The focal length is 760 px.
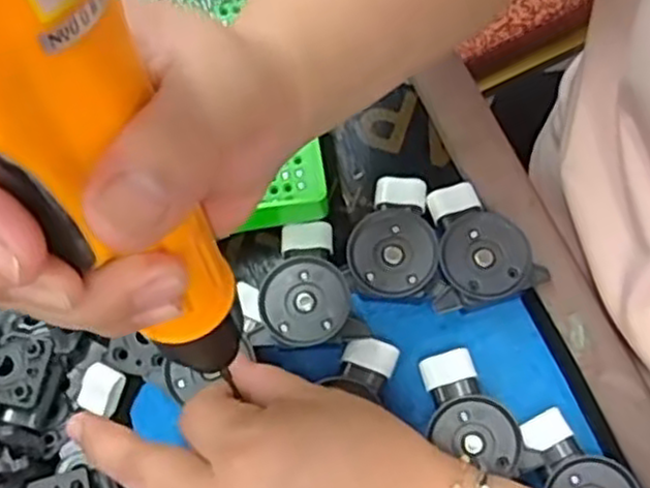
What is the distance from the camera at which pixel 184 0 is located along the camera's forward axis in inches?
16.62

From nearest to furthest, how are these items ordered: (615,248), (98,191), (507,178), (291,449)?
(98,191) → (291,449) → (615,248) → (507,178)

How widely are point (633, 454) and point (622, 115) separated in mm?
157

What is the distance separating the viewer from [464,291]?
351 millimetres

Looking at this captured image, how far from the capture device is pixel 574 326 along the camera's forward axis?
0.361 meters

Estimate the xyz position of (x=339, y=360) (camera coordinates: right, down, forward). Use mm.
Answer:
(7, 57, 367)

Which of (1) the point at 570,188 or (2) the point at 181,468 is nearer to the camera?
(2) the point at 181,468

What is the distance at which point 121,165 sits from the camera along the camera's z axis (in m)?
0.152

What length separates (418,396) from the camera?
14.32 inches

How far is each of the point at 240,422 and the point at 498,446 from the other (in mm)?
128

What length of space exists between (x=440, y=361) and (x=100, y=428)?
15.6cm

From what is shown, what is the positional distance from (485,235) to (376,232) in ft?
0.171

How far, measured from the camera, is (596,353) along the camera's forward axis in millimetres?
356

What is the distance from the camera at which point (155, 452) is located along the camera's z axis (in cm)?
27.9

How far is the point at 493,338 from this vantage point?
369 mm

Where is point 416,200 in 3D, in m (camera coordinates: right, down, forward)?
(0.047, -0.022, 0.385)

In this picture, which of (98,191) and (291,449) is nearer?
(98,191)

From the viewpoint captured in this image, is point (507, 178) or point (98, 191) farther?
point (507, 178)

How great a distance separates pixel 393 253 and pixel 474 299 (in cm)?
4.5

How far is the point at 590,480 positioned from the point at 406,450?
0.106 meters

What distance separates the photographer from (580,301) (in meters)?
0.361

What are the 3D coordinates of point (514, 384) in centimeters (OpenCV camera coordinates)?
(9.2, 6.8, 36.1)

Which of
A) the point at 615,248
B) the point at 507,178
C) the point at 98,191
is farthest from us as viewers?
the point at 507,178
